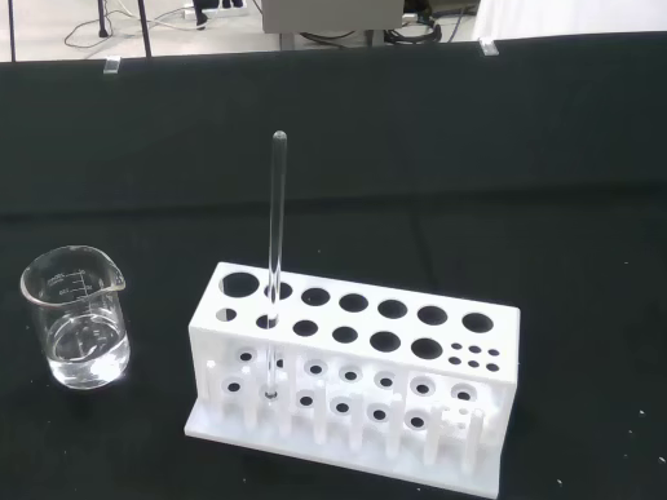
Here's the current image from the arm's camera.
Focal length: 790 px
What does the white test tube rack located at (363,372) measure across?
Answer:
13.2 cm
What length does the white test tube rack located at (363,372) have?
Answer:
22.7 cm
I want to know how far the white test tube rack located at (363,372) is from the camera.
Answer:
55.6 cm
